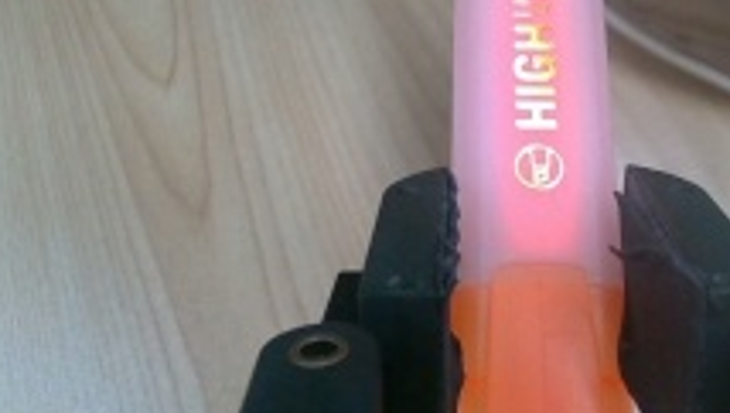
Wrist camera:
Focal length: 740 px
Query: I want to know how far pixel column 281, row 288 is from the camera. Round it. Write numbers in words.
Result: seven inches
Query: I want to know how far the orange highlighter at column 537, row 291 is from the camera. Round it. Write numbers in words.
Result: three inches
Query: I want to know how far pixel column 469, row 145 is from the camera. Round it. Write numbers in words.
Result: four inches
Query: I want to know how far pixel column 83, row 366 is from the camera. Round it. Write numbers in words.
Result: seven inches
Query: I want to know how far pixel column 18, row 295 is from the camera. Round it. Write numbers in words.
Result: seven inches
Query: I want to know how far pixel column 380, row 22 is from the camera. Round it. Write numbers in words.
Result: eight inches
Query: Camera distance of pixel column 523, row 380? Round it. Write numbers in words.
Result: three inches
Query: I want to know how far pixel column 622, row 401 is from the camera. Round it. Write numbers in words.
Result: three inches
